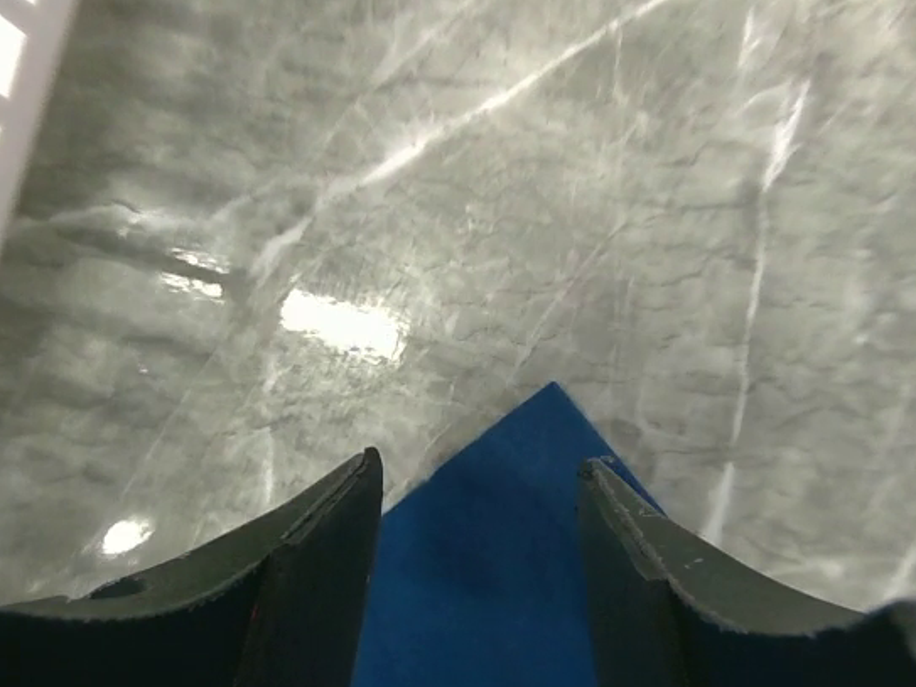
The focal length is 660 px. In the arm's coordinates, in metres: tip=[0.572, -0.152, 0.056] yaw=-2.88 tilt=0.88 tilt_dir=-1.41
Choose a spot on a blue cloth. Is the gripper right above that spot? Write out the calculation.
Blue cloth: at (474, 684)
Spot straight below the gripper: (467, 455)
Gap right in the picture: about 0.003 m
Gap up in the picture: about -0.066 m
Picture right, in the arm's axes = (cos(yaw), sin(yaw)) = (cos(-2.88), sin(-2.88)) = (-0.966, -0.259)
Picture up, in the arm's axes = (-sin(yaw), cos(yaw)) = (0.259, -0.966)
Move = gap right * picture right + gap up * picture up = 0.003 * (-0.966, -0.259) + (-0.066) * (0.259, -0.966) = (-0.020, 0.063) m
Target = tip + move = (0.572, -0.152) + (-0.020, 0.063) = (0.552, -0.089) m
Distance to move = sqrt((-0.020)^2 + 0.063^2) = 0.066 m
Lined up (within 0.02 m)? 0.066 >= 0.02, so no
